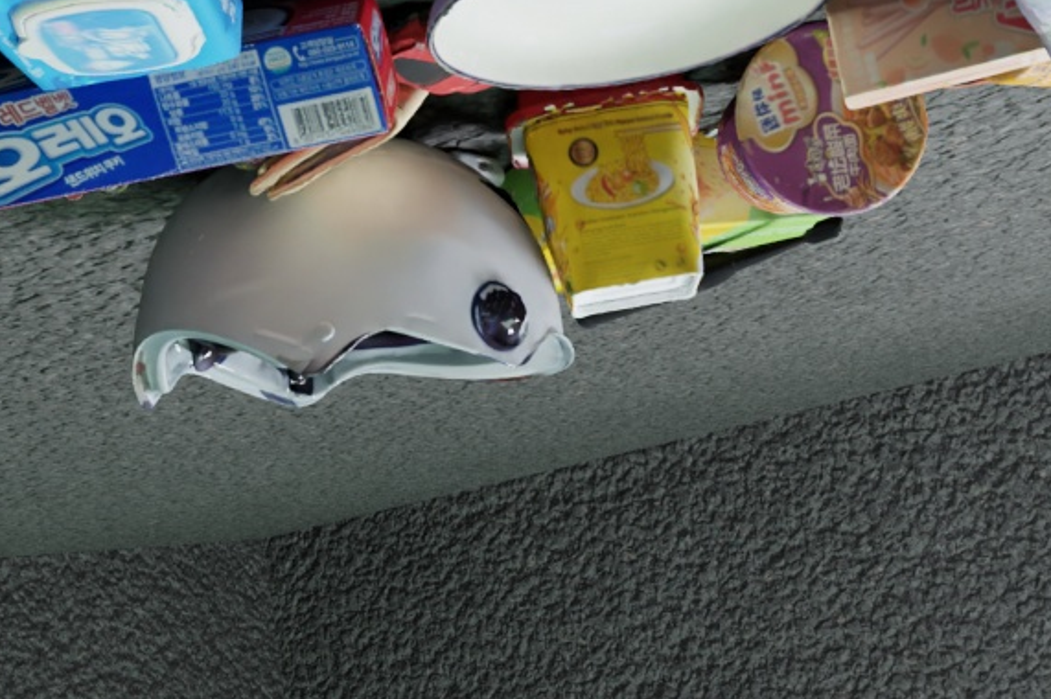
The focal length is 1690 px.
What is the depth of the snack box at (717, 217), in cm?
116.2
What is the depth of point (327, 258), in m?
0.91
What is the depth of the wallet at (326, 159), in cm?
85.1
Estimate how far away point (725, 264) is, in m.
1.13
